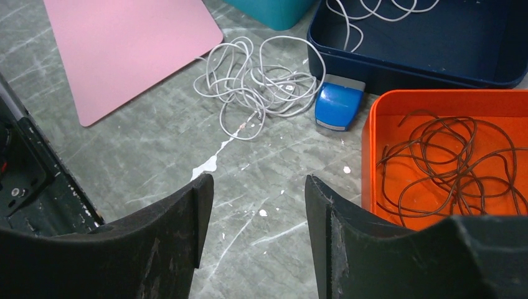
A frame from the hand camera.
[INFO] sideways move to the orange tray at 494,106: right: 203 millimeters
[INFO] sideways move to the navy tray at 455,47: right: 204 millimeters
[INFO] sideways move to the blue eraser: right: 75 millimeters
